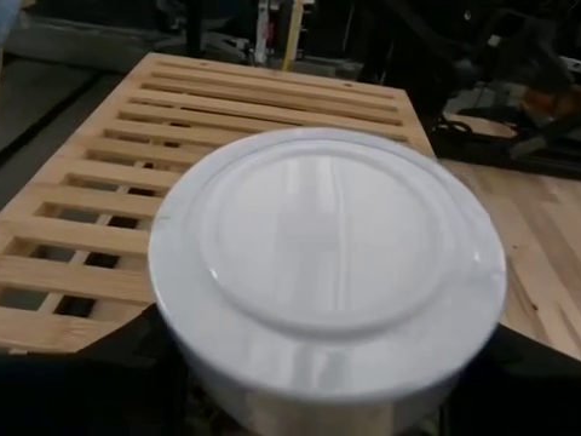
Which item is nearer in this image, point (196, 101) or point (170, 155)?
point (170, 155)

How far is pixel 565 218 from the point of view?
55.0 cm

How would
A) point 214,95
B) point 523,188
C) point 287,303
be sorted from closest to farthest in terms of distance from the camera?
point 287,303
point 214,95
point 523,188

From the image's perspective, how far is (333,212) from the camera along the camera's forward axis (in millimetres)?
74

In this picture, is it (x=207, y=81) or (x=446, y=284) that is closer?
(x=446, y=284)

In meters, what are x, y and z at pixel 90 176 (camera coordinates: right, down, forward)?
(-0.106, -0.022, 0.199)

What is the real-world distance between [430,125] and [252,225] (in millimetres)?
610

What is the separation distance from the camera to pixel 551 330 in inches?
15.67

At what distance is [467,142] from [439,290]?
24.74 inches

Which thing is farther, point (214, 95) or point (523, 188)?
point (523, 188)

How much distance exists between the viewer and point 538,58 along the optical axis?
39.7 cm

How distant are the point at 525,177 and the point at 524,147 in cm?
5.2

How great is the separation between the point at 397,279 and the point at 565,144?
2.481 feet

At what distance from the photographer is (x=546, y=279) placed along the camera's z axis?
0.45 m

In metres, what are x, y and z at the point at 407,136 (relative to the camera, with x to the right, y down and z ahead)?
(0.084, -0.059, 0.291)

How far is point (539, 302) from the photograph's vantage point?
1.389 feet

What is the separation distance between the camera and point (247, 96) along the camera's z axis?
0.29m

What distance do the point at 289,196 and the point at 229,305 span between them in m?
0.03

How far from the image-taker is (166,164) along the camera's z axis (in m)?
0.22

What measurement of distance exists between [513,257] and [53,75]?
2192 mm

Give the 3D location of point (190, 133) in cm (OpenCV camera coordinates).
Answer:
(-6.3, -5.3, 24.3)

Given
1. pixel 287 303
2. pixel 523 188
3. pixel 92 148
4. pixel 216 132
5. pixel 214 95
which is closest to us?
pixel 287 303

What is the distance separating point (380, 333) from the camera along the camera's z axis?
60mm
